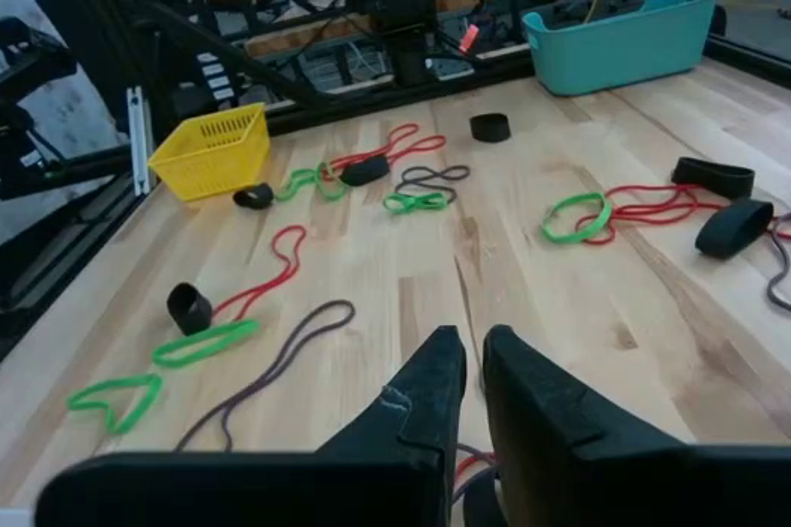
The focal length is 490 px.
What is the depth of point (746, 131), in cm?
43.0
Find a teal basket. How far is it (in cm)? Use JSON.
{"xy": [623, 50], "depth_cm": 54.9}
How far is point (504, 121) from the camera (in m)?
0.522
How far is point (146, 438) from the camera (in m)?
0.284
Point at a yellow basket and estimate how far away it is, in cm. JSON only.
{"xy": [209, 158], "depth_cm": 53.3}
